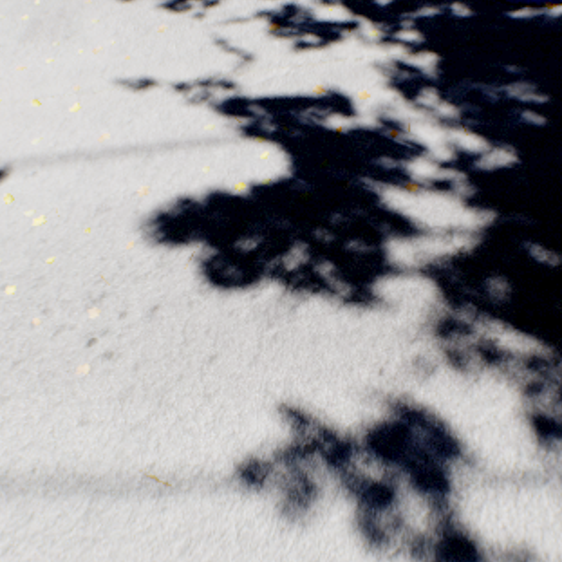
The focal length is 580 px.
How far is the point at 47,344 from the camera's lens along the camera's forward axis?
11.9 ft

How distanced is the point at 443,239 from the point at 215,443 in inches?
72.2

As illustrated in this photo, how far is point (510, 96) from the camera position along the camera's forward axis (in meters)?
4.31

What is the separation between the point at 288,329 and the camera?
338 centimetres

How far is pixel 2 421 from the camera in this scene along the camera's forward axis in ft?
11.0

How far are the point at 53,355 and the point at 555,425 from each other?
2.83 metres

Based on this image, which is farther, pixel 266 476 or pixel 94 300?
pixel 94 300

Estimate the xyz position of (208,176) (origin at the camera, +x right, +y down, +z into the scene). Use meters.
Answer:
(-0.54, -0.79, 4.35)

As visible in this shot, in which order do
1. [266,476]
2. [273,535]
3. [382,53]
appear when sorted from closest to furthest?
[273,535], [266,476], [382,53]

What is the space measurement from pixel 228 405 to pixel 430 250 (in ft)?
5.06

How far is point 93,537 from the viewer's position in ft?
9.34

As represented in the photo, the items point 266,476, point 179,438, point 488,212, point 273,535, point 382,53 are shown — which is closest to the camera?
point 273,535

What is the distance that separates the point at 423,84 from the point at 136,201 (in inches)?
96.5

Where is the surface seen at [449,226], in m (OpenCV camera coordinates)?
(1.07, -0.35, 3.64)

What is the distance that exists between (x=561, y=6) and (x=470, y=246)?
291cm

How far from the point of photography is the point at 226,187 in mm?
4238

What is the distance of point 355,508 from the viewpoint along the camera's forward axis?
271 centimetres

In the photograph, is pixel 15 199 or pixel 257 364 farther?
pixel 15 199

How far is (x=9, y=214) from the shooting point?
14.8 feet

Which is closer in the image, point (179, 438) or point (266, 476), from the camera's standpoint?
point (266, 476)

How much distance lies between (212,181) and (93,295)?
1.20m

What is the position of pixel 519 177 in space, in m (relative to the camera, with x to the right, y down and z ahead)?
(1.59, -0.69, 3.79)

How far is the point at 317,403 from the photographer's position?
3.06m
